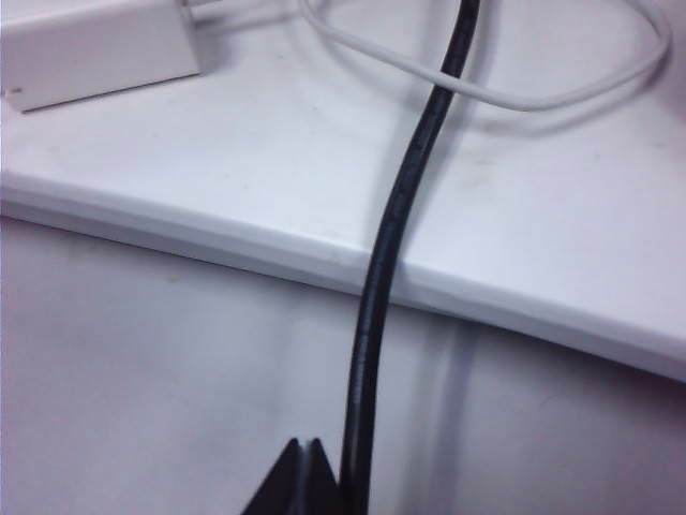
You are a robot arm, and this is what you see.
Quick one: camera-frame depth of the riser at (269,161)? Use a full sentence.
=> Seen from the camera, the riser at (269,161) lies at a depth of 14.9cm.
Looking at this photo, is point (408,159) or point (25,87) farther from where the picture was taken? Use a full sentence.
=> Of point (408,159) and point (25,87), the one farther from the camera is point (25,87).
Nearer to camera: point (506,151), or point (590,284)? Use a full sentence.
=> Of point (506,151) and point (590,284), the camera is closer to point (590,284).
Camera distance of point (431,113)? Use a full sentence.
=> Along the camera's viewing axis, point (431,113) is 14.6cm out.
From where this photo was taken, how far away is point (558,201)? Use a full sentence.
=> The z-distance from the camera to point (558,201) is 13.1cm.
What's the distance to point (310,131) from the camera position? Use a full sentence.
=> The distance between the lens and point (310,131) is 15.6cm.
